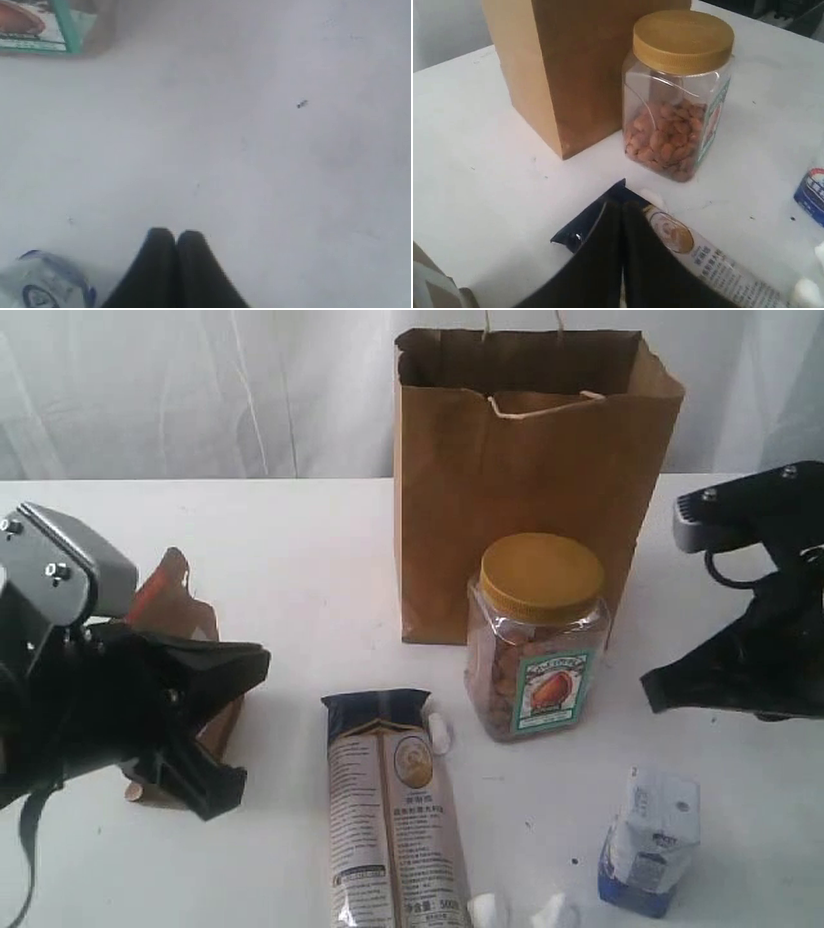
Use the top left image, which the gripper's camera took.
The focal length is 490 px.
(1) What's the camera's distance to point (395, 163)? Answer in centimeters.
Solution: 29.2 cm or so.
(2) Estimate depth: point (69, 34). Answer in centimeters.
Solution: I'd estimate 22.1 cm.
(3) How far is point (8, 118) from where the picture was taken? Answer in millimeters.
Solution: Estimated at 258 mm.
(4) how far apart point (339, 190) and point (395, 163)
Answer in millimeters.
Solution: approx 37 mm
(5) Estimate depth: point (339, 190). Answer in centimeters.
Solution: That's 28.5 cm.
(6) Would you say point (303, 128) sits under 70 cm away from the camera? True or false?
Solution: true
